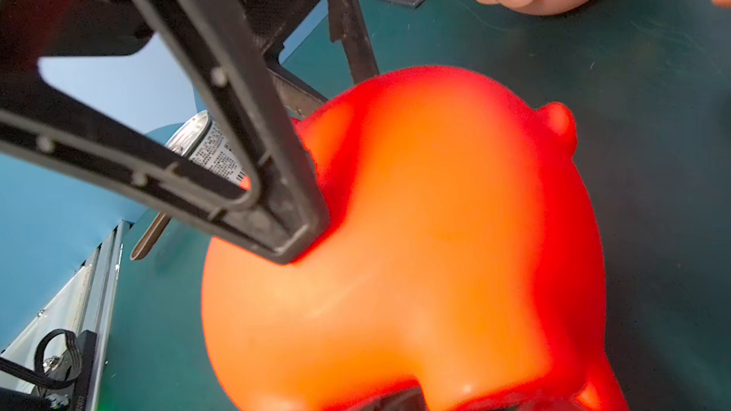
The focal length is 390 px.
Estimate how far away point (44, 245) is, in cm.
52.7
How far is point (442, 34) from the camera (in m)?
0.319
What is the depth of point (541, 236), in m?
0.080
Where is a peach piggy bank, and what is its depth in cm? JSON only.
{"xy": [443, 293], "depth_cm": 7.4}
